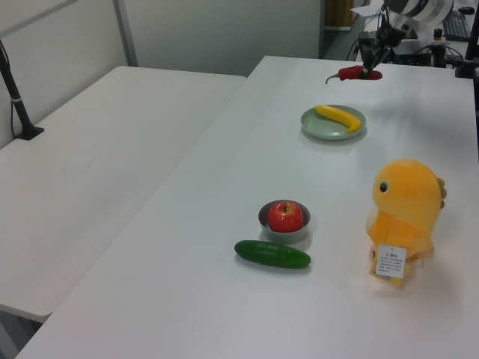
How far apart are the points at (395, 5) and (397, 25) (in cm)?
13.9
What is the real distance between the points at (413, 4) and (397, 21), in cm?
13.4
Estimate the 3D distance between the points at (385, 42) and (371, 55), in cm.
5.3
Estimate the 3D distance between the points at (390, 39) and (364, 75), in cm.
13.1
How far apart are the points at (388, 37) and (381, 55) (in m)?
0.06
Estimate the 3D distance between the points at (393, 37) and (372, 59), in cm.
8.1
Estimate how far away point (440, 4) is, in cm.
116.3
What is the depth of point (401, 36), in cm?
132.0
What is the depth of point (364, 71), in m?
1.40
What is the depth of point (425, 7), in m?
1.16
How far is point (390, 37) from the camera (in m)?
1.32
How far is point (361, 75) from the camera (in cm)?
141.4
